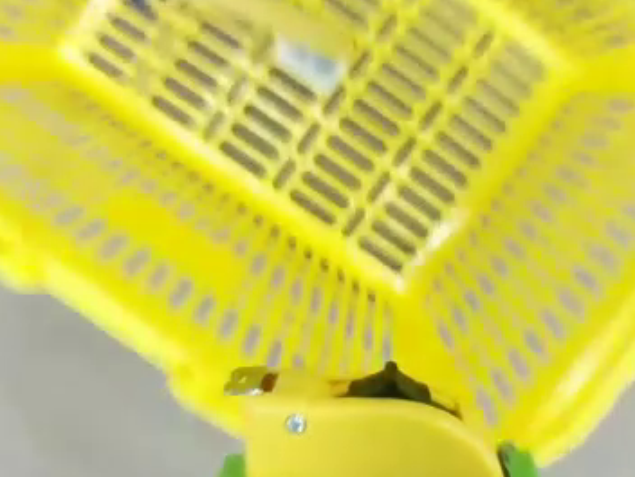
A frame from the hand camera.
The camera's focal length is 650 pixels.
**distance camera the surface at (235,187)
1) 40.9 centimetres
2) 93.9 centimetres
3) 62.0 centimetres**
1)

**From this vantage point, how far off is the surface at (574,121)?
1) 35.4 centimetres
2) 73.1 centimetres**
1)

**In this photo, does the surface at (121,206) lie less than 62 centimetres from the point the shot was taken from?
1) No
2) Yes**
2)

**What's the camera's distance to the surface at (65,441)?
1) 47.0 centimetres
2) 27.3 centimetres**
1)

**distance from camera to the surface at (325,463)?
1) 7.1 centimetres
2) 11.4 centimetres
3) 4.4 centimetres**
2)

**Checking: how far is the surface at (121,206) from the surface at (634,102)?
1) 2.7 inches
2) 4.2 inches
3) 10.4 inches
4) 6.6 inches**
3)

